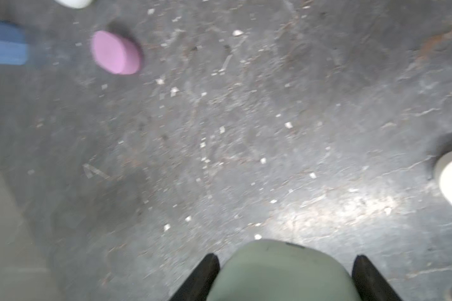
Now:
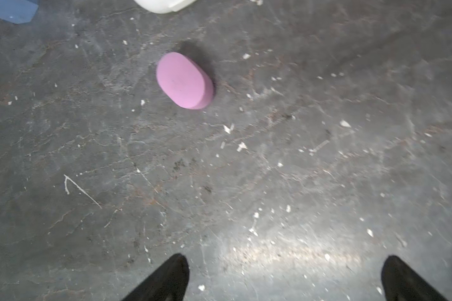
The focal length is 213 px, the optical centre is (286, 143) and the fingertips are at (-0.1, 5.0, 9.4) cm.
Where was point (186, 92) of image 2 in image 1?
[115, 59]
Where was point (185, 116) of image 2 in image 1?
[132, 84]
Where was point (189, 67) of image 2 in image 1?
[108, 38]
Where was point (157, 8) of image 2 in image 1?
[77, 1]
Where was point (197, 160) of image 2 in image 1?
[151, 117]
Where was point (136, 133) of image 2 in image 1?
[110, 113]
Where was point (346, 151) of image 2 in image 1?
[246, 57]
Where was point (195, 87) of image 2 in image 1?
[117, 52]
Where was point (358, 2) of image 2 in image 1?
out of view
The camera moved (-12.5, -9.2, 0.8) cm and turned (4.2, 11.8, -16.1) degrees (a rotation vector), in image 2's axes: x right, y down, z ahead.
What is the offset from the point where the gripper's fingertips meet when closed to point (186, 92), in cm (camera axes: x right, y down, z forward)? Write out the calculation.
In image 1: (115, 59)
Lens distortion: small
With the camera's turn undone = (115, 59) rotated by (-4.2, -11.8, 16.1) degrees = (73, 4)
Disparity in x = 73 - 186 = -113 px
Pixels from centre = 73 - 286 = -213 px
Depth = (focal length * move right - pixels from centre * move ahead) / disparity = (213 * (-12.5) - (-213) * 0.8) / (-113) = (-2662.5 - (-170.4)) / (-113) = -2492.1 / (-113) = 22.1 cm
Right of the camera ≈ -10.4 cm
Down from the camera ≈ -5.0 cm
From the fingertips = (right, down, depth) - fingertips = (-10.4, -5.0, 22.1) - (-0.1, 5.0, 9.4) = (-10.3, -10.0, 12.7) cm
Between the fingers? no
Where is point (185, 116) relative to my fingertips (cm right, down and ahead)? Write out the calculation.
In image 1: (132, 84)
Lens distortion: small
With the camera's turn undone = (132, 84) rotated by (-4.2, -11.8, 16.1) degrees = (85, 38)
Disparity in x = 85 - 185 = -100 px
Pixels from centre = 85 - 286 = -201 px
Depth = (focal length * move right - pixels from centre * move ahead) / disparity = (213 * (-12.5) - (-201) * 0.8) / (-100) = (-2662.5 - (-160.8)) / (-100) = -2501.7 / (-100) = 25.0 cm
Right of the camera ≈ -11.8 cm
Down from the camera ≈ -3.0 cm
From the fingertips = (right, down, depth) - fingertips = (-11.8, -3.0, 25.0) - (-0.1, 5.0, 9.4) = (-11.7, -8.0, 15.6) cm
Between the fingers? no
